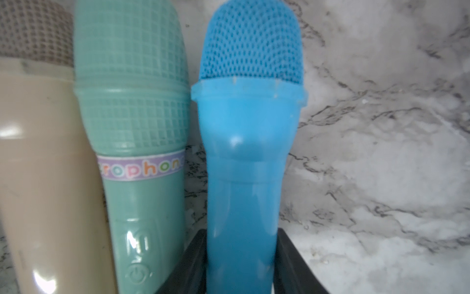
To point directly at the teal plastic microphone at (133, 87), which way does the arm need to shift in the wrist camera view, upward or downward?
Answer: Needs to go up.
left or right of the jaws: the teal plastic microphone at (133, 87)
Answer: I'd say left.
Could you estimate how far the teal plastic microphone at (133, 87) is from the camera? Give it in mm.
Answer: 59 millimetres from the camera.
